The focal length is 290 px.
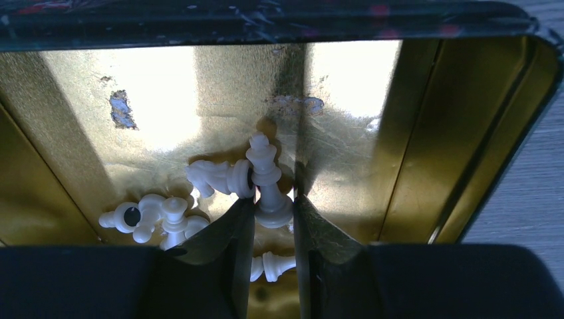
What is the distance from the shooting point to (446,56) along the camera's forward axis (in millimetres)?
96

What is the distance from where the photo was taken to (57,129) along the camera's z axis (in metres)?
0.12

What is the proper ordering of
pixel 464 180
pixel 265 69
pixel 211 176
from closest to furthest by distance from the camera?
pixel 464 180, pixel 265 69, pixel 211 176

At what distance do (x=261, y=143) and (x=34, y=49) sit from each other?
0.08 meters

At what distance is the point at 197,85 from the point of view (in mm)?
111

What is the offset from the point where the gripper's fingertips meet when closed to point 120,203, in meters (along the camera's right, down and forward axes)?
(-0.082, 0.003, 0.005)

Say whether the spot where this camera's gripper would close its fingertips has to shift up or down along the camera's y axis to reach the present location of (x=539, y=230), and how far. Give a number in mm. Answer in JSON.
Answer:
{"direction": "down", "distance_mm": 23}

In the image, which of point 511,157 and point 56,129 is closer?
point 511,157

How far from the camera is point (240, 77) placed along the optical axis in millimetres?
109

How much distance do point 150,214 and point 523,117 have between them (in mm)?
150

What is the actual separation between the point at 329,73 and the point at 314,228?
57 mm

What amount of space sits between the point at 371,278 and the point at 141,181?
0.13 m

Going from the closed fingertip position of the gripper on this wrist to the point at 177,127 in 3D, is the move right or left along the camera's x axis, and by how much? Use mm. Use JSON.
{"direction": "left", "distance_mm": 40}

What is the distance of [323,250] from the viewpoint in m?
0.07

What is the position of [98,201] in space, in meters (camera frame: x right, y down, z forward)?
(-0.096, 0.020, 0.153)

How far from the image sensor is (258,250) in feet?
0.58

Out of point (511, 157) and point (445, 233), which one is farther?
point (445, 233)

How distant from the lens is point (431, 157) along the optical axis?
0.351ft

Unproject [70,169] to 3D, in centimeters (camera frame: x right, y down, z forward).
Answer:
(-10.1, 0.3, 13.8)

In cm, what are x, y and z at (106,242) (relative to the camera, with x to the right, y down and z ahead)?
(-10.6, 4.9, 17.5)

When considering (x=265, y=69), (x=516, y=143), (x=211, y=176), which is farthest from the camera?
(x=211, y=176)

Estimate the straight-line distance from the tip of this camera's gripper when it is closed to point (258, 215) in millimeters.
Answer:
17

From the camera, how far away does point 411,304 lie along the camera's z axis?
3.0cm

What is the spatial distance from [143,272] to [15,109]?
0.420 ft

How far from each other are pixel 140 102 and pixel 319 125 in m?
0.07

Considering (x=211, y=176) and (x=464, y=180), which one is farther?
(x=211, y=176)

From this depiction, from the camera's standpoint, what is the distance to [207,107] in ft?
0.38
